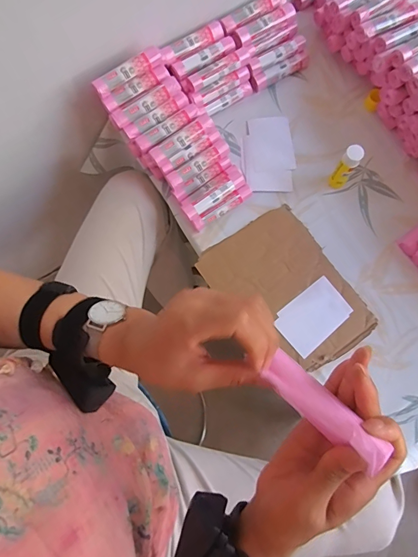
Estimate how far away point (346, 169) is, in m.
0.621
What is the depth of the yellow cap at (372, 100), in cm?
68.8
